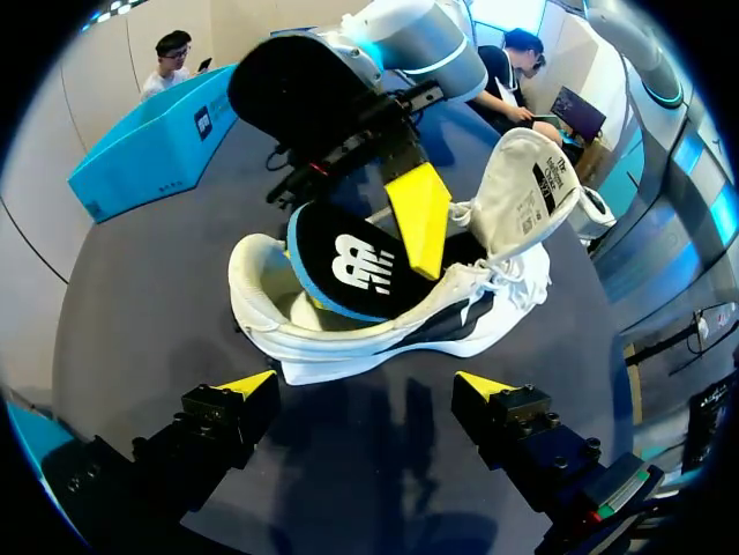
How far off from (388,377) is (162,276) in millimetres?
280

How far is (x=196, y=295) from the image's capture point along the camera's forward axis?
212 millimetres

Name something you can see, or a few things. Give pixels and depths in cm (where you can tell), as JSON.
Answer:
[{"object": "shoe", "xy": [348, 337], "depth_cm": 12.1}, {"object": "black insole", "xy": [348, 261]}]

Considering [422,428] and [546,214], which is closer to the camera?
[546,214]

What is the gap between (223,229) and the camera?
25.6 centimetres

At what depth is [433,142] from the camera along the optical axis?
391mm

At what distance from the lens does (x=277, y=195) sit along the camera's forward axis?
0.514 feet

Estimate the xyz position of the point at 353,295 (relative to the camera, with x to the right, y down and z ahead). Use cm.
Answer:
(-0.6, 0.6, 11.2)

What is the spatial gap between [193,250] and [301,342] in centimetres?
22.4

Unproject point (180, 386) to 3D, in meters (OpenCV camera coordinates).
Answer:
(-0.177, 0.098, 0.165)

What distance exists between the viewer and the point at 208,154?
1.050 feet

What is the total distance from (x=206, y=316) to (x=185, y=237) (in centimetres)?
12.6

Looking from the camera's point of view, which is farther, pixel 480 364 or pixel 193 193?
pixel 193 193

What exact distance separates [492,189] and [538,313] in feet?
0.60

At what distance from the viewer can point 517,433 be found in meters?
0.05

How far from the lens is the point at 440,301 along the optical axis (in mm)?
119

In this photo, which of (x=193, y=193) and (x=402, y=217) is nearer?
(x=402, y=217)

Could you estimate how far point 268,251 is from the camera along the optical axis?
12.1cm
